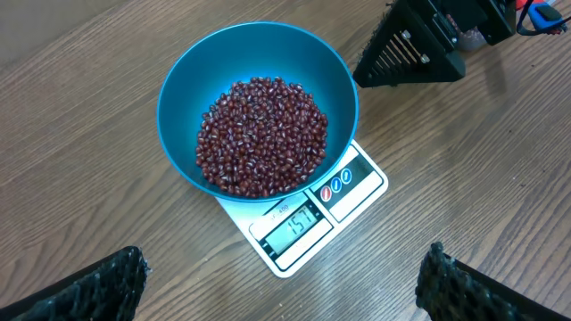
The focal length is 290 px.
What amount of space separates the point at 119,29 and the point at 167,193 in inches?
9.93

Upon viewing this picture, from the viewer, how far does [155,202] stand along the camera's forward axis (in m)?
0.319

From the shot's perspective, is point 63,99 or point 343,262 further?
point 63,99

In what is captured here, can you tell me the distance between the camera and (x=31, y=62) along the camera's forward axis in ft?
1.266

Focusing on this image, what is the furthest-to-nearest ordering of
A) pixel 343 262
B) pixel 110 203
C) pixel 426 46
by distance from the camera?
pixel 110 203
pixel 343 262
pixel 426 46

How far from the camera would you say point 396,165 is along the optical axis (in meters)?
0.326

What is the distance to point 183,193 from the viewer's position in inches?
12.66

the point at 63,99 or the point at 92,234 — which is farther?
the point at 63,99

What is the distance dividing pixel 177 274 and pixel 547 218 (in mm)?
391

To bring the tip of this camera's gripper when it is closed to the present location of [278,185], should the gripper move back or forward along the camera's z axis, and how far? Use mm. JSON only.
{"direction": "forward", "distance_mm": 175}

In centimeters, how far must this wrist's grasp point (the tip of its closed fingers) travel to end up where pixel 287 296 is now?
21.5

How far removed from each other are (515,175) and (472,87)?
115mm

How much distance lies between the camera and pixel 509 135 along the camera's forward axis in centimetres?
33.4

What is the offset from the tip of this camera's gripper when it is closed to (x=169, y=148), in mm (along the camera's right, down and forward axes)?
(-97, -44, 146)

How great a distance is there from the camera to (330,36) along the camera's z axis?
386 millimetres

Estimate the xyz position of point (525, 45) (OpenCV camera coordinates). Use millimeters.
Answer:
(310, -150, 373)

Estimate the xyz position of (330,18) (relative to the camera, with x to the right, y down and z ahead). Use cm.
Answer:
(6.0, -19.7, 39.6)

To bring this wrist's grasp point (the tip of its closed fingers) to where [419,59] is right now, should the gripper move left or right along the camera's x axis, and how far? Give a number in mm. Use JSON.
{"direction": "right", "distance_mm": 95}

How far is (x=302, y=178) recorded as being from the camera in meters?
0.269

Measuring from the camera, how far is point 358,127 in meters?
0.342

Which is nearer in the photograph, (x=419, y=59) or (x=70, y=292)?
(x=70, y=292)

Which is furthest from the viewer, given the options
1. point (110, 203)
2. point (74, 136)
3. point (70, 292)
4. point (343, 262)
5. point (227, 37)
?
point (74, 136)

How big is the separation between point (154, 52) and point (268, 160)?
0.795 feet

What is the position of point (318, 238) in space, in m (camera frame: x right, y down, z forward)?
(0.032, 0.077, 0.288)

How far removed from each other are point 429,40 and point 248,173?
17.9 cm

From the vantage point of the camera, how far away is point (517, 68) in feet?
1.190

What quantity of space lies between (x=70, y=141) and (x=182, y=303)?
9.30 inches
